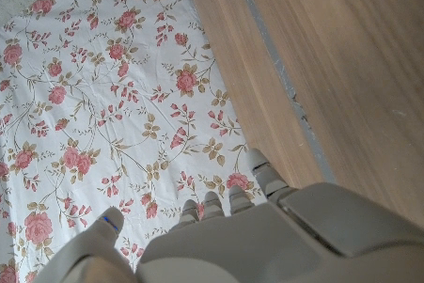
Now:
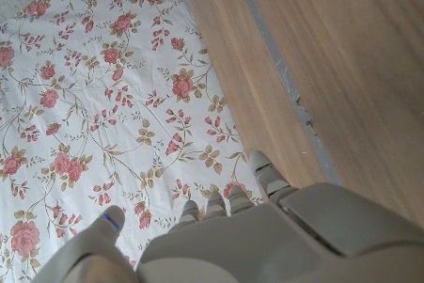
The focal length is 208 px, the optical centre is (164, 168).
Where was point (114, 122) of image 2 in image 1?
[120, 117]
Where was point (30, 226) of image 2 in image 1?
[43, 216]
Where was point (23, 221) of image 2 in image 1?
[36, 212]
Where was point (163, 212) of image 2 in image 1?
[168, 203]
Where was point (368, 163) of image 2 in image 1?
[352, 154]
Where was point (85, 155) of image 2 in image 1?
[93, 149]
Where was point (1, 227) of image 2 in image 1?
[15, 218]
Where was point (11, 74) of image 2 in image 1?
[20, 72]
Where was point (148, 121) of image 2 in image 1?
[153, 116]
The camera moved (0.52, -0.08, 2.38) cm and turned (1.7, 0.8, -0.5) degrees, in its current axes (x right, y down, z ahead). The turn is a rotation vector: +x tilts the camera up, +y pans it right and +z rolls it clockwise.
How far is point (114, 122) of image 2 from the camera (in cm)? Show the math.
Match in image 1: (120, 117)
Lens distortion: small, but non-square pixels can throw off triangulation
Estimated depth ≈ 55.6 cm
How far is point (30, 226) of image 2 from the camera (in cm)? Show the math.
Match in image 1: (43, 216)
Lens distortion: small, but non-square pixels can throw off triangulation
Estimated depth ≈ 54.4 cm
